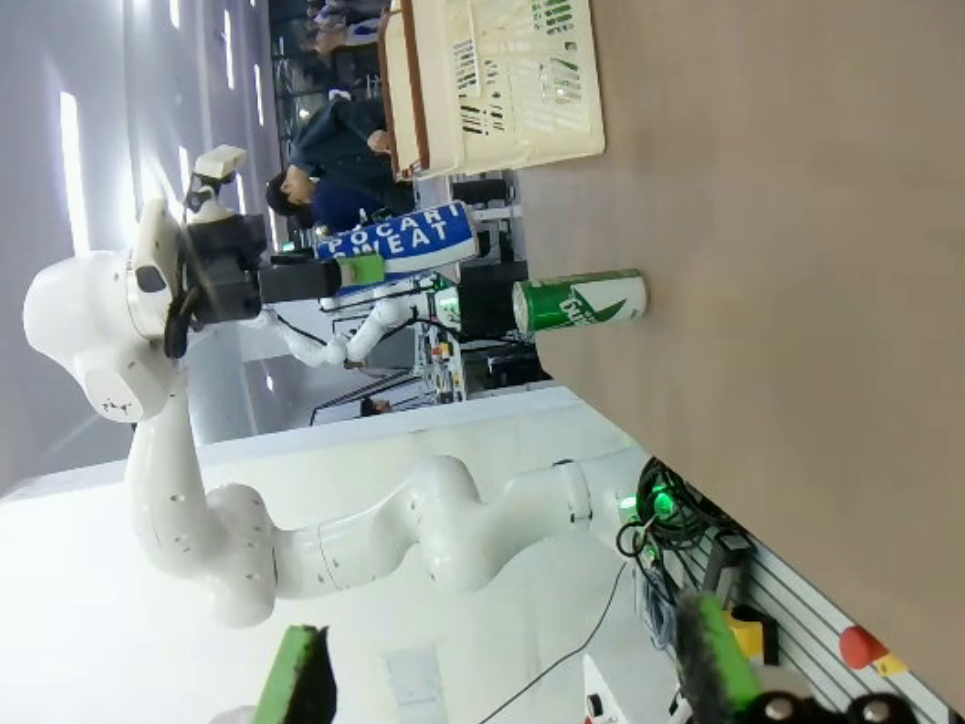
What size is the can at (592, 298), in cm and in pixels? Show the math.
Physical span ≈ 13.7 cm
Edge pixels: (513, 308), (646, 292)
Span in the image = sqrt((646 - 513)^2 + (308 - 292)^2) = 134 px
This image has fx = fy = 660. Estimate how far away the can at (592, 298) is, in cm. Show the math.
Distance from the camera = focal length * physical span / span in the image = 660 * 13.7 / 134 = 67.5 cm
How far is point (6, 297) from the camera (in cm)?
195.4
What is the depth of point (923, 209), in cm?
28.8
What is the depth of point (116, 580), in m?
1.852
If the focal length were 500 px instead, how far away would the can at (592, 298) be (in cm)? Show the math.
Distance from the camera = focal length * physical span / span in the image = 500 * 13.7 / 134 = 51.1 cm
